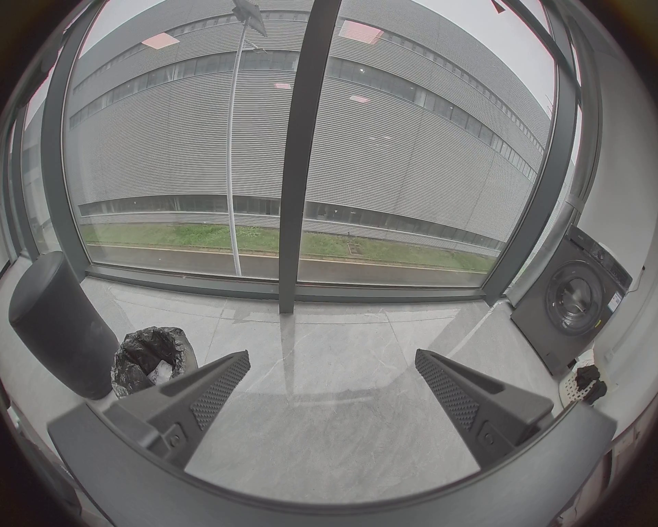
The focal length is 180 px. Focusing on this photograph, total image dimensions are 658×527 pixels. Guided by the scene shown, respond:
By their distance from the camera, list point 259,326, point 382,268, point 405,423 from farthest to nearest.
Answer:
point 382,268 → point 259,326 → point 405,423

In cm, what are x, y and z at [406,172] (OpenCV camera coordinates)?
(29.4, -35.0, 60.2)

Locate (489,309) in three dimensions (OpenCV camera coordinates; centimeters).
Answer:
(116.0, 31.9, 100.0)

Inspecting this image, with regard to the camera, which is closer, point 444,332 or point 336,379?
point 336,379

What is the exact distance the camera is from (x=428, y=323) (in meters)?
0.842

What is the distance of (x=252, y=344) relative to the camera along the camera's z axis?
0.625 meters

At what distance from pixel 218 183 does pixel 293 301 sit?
54.4 centimetres

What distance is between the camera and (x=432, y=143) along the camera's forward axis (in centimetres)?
52.9

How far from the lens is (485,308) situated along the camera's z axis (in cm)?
99.9

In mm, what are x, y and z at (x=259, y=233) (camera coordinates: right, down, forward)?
(-287, -130, 705)

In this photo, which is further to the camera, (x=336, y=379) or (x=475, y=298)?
(x=475, y=298)

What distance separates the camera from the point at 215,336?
0.609 metres

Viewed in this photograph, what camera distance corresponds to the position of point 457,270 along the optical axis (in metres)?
0.959

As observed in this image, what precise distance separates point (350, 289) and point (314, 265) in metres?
0.225

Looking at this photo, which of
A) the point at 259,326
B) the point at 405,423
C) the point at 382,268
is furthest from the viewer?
the point at 382,268

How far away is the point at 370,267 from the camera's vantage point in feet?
2.862

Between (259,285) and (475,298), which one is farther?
(475,298)

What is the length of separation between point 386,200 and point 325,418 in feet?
2.633

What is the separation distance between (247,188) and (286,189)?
0.729ft

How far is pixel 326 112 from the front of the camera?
45.9 cm

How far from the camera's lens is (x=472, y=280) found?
3.405 feet

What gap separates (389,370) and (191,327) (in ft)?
2.708

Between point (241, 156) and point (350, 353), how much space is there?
32.88 inches
